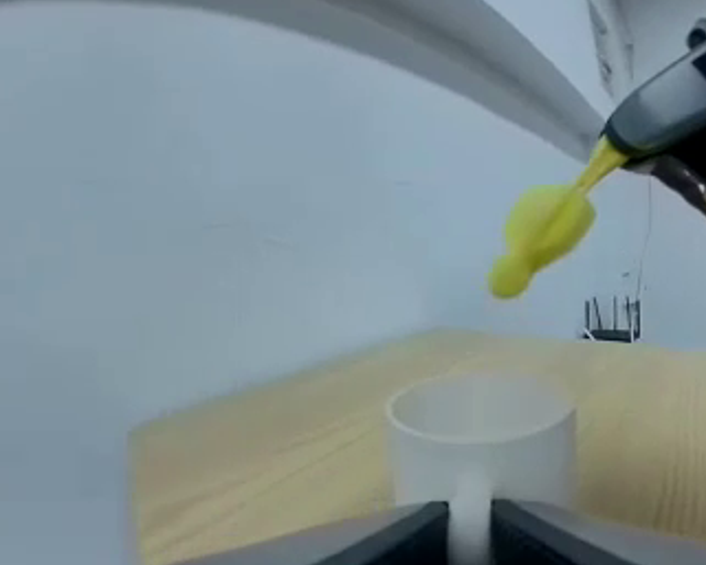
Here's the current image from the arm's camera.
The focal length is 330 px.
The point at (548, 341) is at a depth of 0.490 metres.
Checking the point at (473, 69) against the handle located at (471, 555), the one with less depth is the handle located at (471, 555).
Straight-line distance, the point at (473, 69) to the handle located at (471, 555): 1.070 metres.
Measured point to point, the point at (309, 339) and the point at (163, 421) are 0.251 metres apart.
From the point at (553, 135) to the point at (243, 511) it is 1.503 metres.
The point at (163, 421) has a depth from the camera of 0.409 metres.
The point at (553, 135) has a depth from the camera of 1.155 metres.
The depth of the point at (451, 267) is 0.786 metres.
